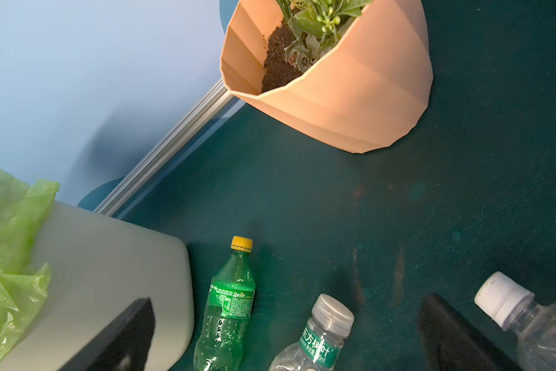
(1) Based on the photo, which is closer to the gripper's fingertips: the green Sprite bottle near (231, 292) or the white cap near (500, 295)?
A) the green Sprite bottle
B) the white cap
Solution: B
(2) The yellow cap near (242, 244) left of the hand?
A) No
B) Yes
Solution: B
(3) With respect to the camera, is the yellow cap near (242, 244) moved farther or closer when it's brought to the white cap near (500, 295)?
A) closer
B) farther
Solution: A
